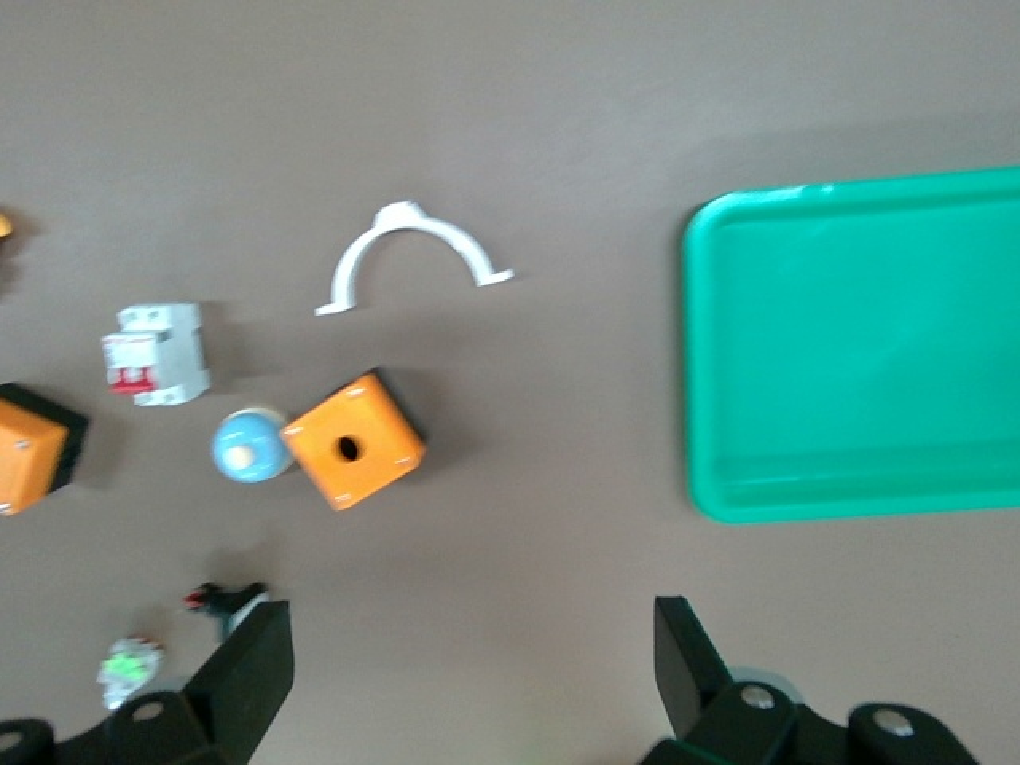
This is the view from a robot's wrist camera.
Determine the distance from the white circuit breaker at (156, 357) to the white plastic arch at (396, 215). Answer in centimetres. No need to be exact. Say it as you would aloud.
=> Twenty-one centimetres
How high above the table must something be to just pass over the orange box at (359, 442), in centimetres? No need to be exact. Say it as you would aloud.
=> Six centimetres
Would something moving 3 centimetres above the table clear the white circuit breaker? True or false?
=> False
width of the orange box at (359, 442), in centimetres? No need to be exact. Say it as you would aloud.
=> Eight centimetres
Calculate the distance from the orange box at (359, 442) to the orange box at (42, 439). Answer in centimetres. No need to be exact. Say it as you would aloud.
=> Twenty-six centimetres
